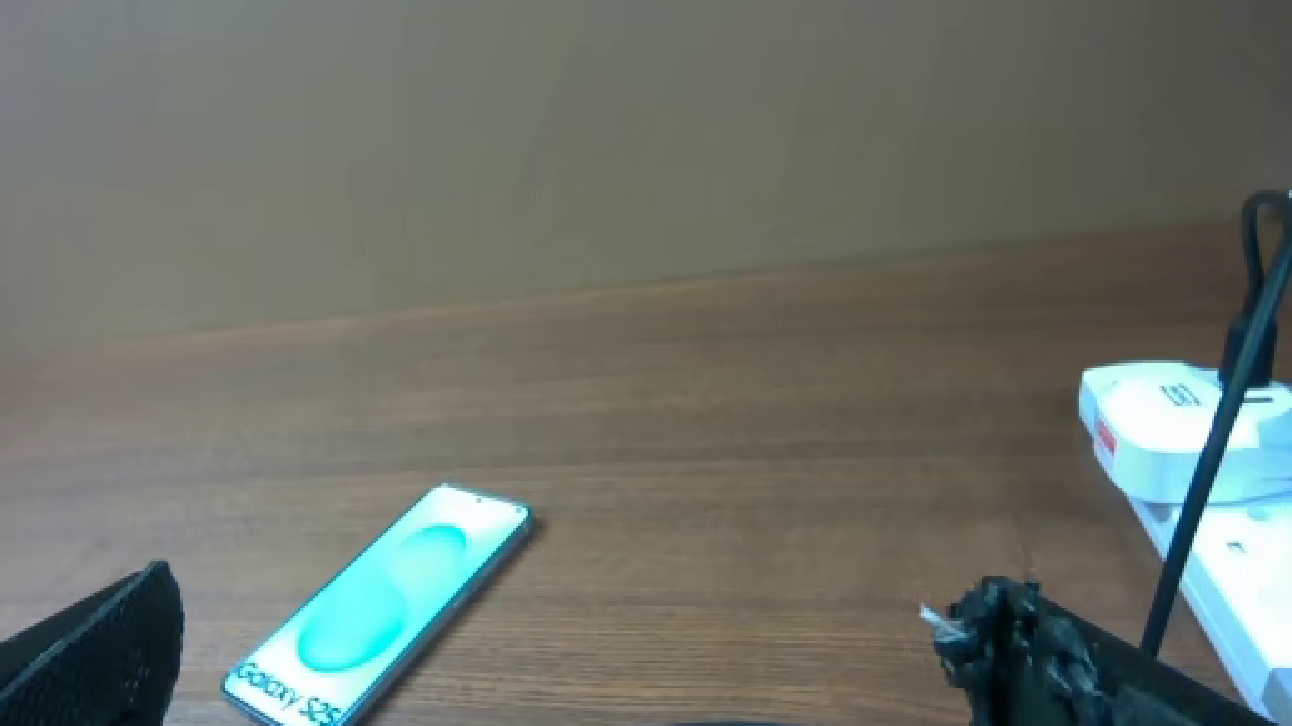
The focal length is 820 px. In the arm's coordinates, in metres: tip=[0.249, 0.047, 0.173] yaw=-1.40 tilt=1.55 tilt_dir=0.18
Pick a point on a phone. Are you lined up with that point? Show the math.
Phone: at (326, 664)
Spot straight below the gripper: below the picture
Gap right in the picture ~ -0.141 m
Gap up in the picture ~ 0.168 m
Picture right, in the arm's axes = (cos(yaw), sin(yaw)) = (cos(-1.40), sin(-1.40)) = (0.170, -0.985)
Picture up, in the arm's axes = (-sin(yaw), cos(yaw)) = (0.985, 0.170)
Move = gap right * picture right + gap up * picture up = -0.141 * (0.170, -0.985) + 0.168 * (0.985, 0.170) = (0.142, 0.167) m
Goal = tip + move = (0.249, 0.047) + (0.142, 0.167) = (0.391, 0.214) m
Length of the move = sqrt(0.142**2 + 0.167**2) = 0.219 m
Lined up (within 0.02 m)? 0.219 >= 0.02, so no
